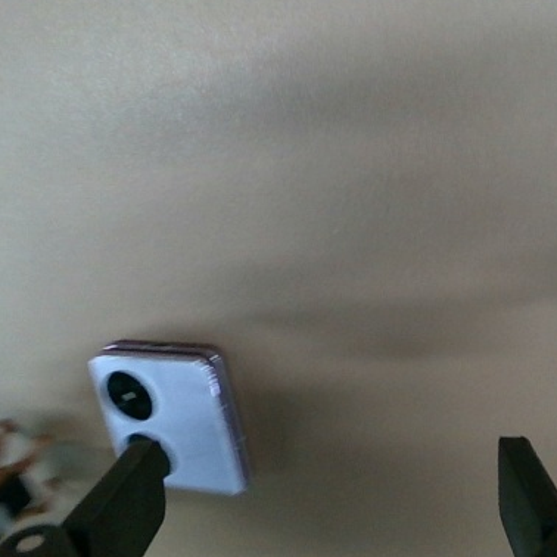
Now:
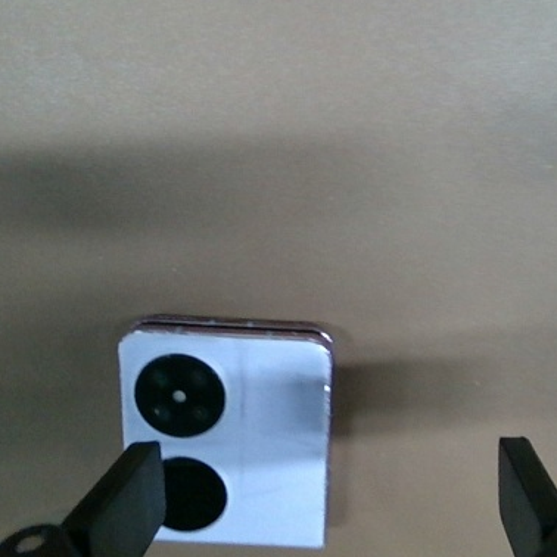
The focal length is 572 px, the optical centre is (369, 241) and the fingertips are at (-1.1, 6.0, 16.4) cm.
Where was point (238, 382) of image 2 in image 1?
[161, 388]
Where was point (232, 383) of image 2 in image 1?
[158, 388]
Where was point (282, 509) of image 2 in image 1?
[211, 467]
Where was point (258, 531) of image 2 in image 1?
[201, 480]
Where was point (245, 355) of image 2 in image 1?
[160, 372]
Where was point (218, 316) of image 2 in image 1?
[155, 339]
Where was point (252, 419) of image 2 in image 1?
[178, 410]
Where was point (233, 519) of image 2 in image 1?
[183, 472]
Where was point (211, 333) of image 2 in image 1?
[139, 356]
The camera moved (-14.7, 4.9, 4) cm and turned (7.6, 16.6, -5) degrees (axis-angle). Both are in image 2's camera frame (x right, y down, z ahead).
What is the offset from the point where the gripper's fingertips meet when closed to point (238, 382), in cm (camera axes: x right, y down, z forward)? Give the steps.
Match in image 1: (161, 388)
Lens distortion: small
With the camera's turn undone = (161, 388) rotated by (-7.6, -16.6, 5) degrees = (-92, 476)
Shift in x = -92 − 238 = -330 px
Pixels from centre = -92 − 369 = -461 px
Depth = (focal length × move right − pixels from centre × move ahead) ÷ shift = (572 × (-14.7) − (-461) × 4) ÷ (-330) = (-8408.4 − (-1844)) ÷ (-330) = -6564.4 ÷ (-330) = 19.9 cm
Right of the camera = (x − centre x) × depth ÷ focal length = (238 − 369) × 19.9 ÷ 572 = -4.6 cm
Down from the camera = (y − centre y) × depth ÷ focal length = (382 − 241) × 19.9 ÷ 572 = 4.9 cm
Offset = (right, down, depth) − fingertips = (-4.6, 4.9, 19.9) − (-1.1, 6.0, 16.4) = (-3.5, -1.1, 3.5) cm
Between the fingers? no
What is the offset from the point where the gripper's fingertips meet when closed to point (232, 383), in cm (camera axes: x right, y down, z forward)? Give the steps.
Match in image 1: (158, 388)
Lens distortion: small
With the camera's turn undone = (158, 388) rotated by (-7.6, -16.6, 5) degrees = (-97, 476)
Shift in x = -97 − 232 = -329 px
Pixels from centre = -97 − 369 = -466 px
Depth = (focal length × move right − pixels from centre × move ahead) ÷ shift = (572 × (-14.7) − (-466) × 4) ÷ (-329) = (-8408.4 − (-1864)) ÷ (-329) = -6544.4 ÷ (-329) = 19.9 cm
Right of the camera = (x − centre x) × depth ÷ focal length = (232 − 369) × 19.9 ÷ 572 = -4.8 cm
Down from the camera = (y − centre y) × depth ÷ focal length = (383 − 241) × 19.9 ÷ 572 = 4.9 cm
Offset = (right, down, depth) − fingertips = (-4.8, 4.9, 19.9) − (-1.1, 6.0, 16.4) = (-3.7, -1.1, 3.5) cm
Between the fingers? no
